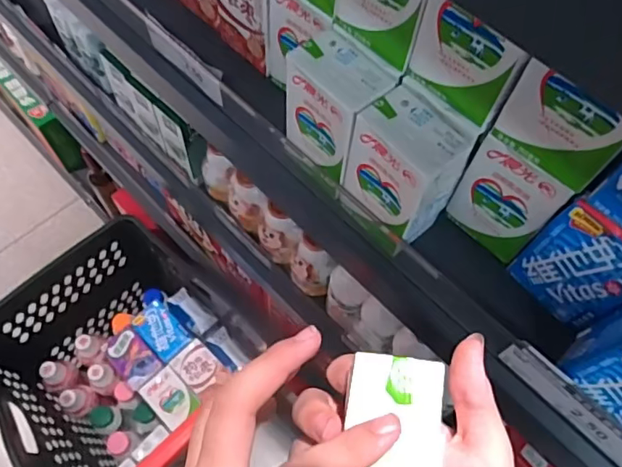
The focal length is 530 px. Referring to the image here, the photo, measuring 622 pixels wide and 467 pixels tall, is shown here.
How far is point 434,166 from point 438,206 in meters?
0.07

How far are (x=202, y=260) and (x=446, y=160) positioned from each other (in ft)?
2.53

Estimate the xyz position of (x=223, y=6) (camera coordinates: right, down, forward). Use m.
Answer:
(-0.075, -0.196, 0.459)

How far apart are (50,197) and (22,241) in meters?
0.26

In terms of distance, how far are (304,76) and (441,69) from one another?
9.0 centimetres

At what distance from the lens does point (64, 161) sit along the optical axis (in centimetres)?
153.9

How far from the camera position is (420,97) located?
34.0 cm

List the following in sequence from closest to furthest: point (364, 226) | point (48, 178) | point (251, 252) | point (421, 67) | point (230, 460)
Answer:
point (230, 460)
point (421, 67)
point (364, 226)
point (251, 252)
point (48, 178)

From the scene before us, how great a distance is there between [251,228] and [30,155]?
4.662 ft

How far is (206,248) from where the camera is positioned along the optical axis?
0.99 m

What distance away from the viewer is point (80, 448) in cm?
107.4

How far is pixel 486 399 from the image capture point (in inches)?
10.43

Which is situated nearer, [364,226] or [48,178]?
[364,226]

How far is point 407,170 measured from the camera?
0.33 m

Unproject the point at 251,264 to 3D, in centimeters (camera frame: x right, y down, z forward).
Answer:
(-8.1, 4.2, 72.7)

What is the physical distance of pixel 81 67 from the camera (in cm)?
81.1

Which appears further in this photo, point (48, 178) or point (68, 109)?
point (48, 178)

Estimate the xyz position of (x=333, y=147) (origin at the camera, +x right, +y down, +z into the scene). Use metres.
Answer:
(0.016, -0.062, 0.383)

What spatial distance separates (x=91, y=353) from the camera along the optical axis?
108.9cm

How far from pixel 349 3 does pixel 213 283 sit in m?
0.75

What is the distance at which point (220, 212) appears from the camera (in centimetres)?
70.6

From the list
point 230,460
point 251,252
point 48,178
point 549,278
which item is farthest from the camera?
point 48,178

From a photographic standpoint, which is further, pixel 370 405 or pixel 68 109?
pixel 68 109
